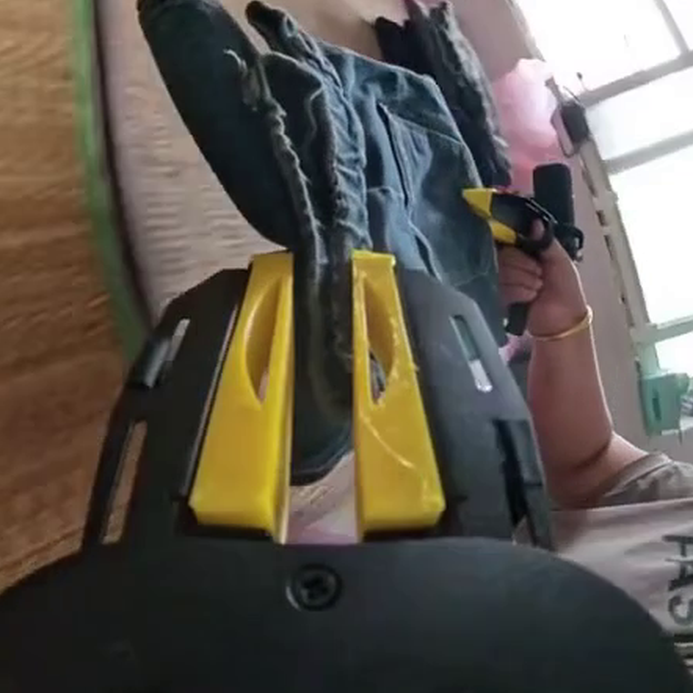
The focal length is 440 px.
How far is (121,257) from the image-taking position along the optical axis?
329 mm

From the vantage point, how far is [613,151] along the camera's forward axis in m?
2.14

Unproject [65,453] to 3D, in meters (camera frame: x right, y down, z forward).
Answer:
(-0.195, 0.084, 0.273)

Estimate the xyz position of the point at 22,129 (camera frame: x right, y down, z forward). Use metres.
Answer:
(-0.250, -0.153, 0.251)

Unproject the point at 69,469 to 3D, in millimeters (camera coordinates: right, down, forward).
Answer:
(-191, 95, 273)

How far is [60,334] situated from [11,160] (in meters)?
0.14

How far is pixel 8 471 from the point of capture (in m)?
0.24

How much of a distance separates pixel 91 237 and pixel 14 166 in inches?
3.27

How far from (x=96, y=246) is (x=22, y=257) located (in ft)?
0.21

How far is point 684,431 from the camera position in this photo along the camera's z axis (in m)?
2.08

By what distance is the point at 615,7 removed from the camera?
6.092 ft

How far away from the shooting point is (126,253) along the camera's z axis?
33.3cm

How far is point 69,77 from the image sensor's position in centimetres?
28.3

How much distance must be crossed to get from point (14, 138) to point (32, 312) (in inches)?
5.27

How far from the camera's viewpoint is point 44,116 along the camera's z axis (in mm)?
267

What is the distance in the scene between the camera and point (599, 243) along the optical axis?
2267 millimetres
